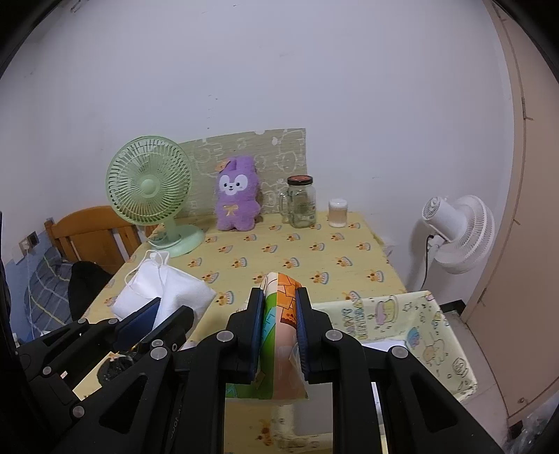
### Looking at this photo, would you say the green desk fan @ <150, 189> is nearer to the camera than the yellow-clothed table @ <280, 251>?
yep

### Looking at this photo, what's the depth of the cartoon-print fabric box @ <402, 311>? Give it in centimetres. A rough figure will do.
23 cm from the camera.

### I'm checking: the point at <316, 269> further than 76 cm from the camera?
nope

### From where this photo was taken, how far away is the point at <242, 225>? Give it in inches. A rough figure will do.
Close to 25 in.

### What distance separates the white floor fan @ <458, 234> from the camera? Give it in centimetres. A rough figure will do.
It's 53 cm away.

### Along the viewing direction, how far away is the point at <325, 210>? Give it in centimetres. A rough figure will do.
The camera is 73 cm from the point at <325, 210>.

